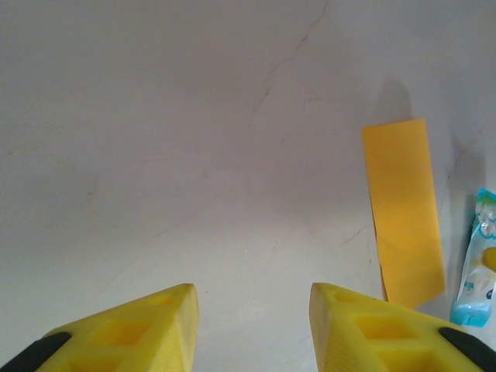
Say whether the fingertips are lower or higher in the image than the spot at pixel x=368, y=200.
Lower.

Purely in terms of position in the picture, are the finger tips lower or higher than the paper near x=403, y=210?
Lower.

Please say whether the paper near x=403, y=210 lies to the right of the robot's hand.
Yes.

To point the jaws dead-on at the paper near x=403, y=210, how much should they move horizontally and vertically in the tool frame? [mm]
162 millimeters right / 92 millimeters down.

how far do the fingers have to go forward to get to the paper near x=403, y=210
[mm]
211 millimeters.

